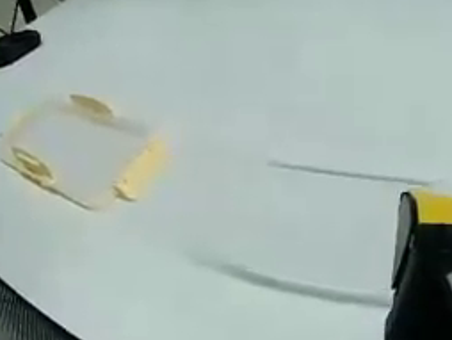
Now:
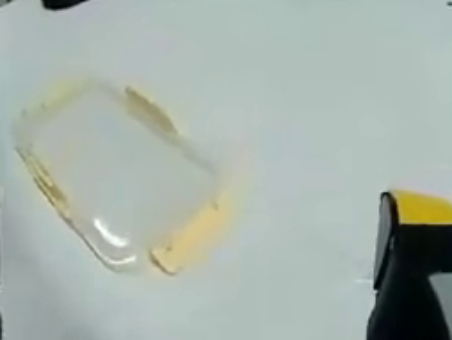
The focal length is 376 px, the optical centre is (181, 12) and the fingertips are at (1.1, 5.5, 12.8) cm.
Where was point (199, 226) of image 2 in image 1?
[143, 164]
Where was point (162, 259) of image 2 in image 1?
[124, 189]
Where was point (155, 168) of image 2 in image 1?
[105, 142]
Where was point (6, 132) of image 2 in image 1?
out of view
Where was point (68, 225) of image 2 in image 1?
[53, 193]
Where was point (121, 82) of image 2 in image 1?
[67, 94]
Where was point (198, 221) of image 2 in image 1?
[140, 161]
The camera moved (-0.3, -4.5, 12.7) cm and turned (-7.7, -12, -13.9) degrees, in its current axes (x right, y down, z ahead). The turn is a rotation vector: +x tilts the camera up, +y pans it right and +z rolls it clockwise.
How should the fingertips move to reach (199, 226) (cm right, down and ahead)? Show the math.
Match in image 1: (143, 164)
Lens distortion: too large to triangulate
Depth ≈ 21.0 cm
Right of the camera ≈ 1.2 cm
Down from the camera ≈ 13.5 cm
Offset = (right, down, depth) − fingertips = (1.2, 13.5, 21.0) − (1.1, 5.5, 12.8) = (0.1, 8.0, 8.2) cm
Would the fingertips close on that exact spot? no
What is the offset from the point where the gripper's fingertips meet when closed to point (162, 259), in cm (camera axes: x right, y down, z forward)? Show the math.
Match in image 1: (124, 189)
Lens distortion: too large to triangulate
Depth ≈ 18.9 cm
Right of the camera ≈ -1.1 cm
Down from the camera ≈ 14.7 cm
Offset = (right, down, depth) − fingertips = (-1.1, 14.7, 18.9) − (1.1, 5.5, 12.8) = (-2.2, 9.2, 6.1) cm
Would the fingertips close on that exact spot? no
